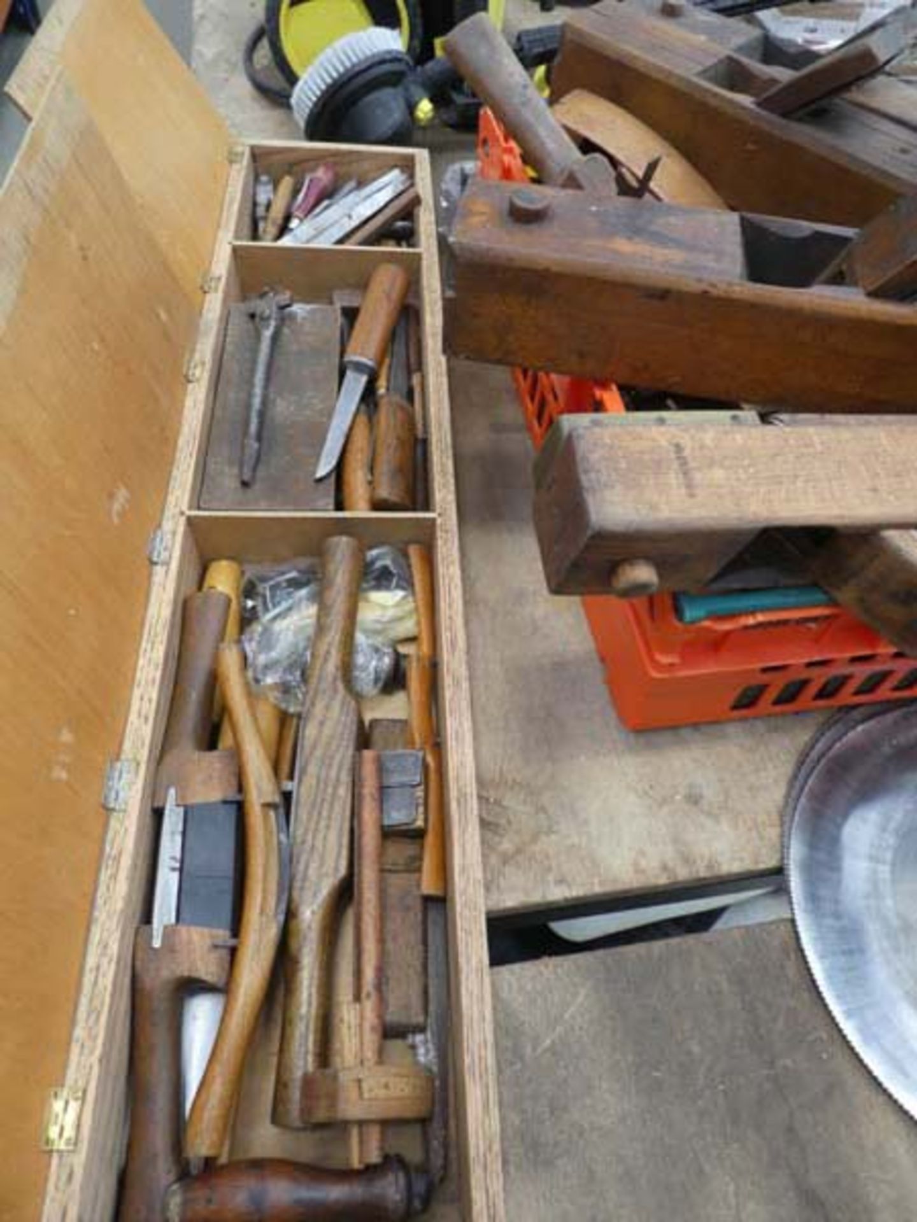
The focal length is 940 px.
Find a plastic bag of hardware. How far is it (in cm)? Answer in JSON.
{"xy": [296, 626], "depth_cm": 77.1}
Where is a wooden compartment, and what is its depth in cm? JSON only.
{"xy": [314, 158], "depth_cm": 104.5}
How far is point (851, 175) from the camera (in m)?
0.626
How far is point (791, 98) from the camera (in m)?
0.637
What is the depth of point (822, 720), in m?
0.689
